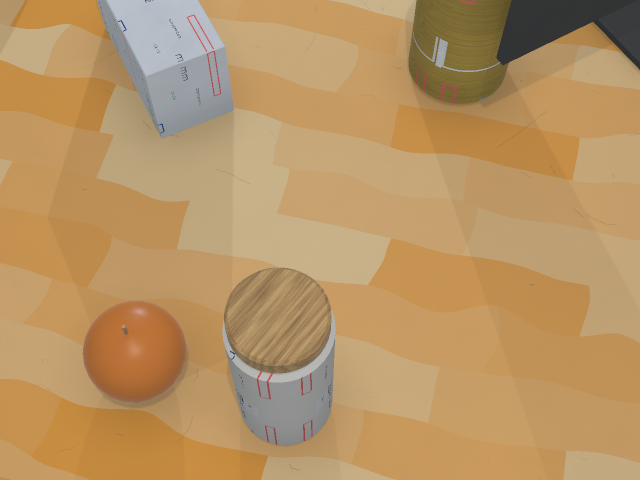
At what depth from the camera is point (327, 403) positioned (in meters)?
0.552

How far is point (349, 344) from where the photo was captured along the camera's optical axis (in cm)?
61.6

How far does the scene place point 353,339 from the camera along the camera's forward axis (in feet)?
2.027

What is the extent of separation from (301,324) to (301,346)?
0.012 metres

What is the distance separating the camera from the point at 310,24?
2.485 ft

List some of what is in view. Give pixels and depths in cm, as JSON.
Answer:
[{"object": "jar", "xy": [281, 354], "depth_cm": 45.8}]

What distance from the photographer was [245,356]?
0.459 m

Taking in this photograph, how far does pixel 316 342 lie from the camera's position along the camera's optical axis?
1.512 feet

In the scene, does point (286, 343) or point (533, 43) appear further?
point (533, 43)

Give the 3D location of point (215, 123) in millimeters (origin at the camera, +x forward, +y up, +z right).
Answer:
(707, 93, -83)

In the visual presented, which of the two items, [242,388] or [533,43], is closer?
[242,388]

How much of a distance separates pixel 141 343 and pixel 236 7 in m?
0.344

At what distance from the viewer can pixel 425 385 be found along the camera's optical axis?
60.2 centimetres

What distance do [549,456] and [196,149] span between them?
346mm

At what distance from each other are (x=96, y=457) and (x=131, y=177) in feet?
0.712

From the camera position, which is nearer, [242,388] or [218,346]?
[242,388]

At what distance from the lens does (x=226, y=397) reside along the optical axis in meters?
0.597

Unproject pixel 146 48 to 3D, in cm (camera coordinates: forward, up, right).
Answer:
(64.4, 13.9, -12.6)
